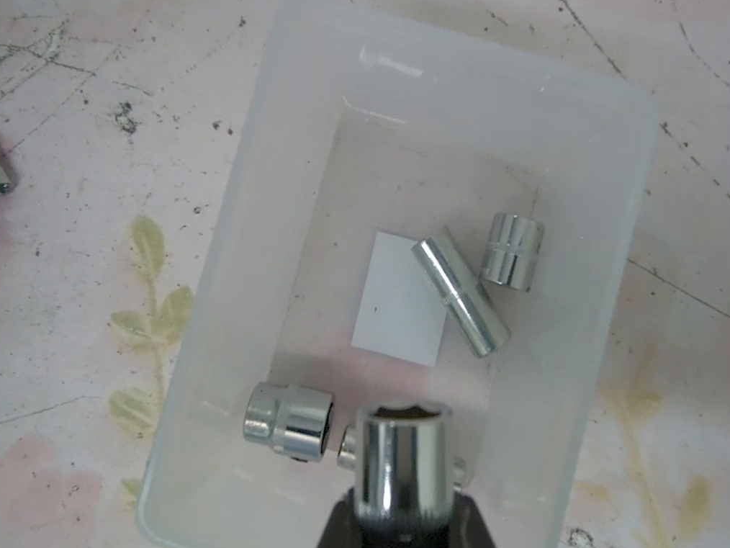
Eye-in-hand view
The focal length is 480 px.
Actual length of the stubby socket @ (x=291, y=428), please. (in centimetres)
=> 3.1
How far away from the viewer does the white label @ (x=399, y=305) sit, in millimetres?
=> 199
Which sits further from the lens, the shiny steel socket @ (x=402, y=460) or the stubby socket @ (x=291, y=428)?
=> stubby socket
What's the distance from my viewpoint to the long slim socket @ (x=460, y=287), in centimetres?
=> 18.3
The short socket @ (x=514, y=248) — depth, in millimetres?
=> 184
